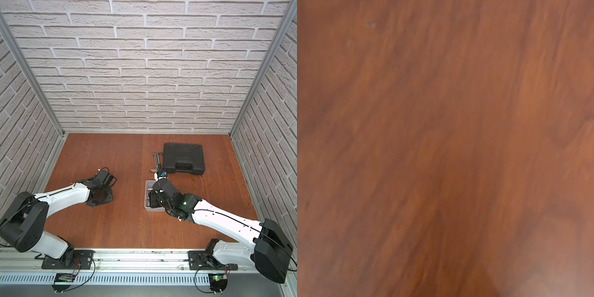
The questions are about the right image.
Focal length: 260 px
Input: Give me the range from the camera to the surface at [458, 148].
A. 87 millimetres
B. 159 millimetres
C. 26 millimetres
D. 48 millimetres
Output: A
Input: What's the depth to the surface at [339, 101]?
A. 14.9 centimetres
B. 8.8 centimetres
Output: B
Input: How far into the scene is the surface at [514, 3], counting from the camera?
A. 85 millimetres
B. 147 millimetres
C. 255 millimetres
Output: A
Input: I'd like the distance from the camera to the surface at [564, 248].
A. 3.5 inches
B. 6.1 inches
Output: A
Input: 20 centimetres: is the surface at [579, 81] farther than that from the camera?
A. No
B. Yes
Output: A
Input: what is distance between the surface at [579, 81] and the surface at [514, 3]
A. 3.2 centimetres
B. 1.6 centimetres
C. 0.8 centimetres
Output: A
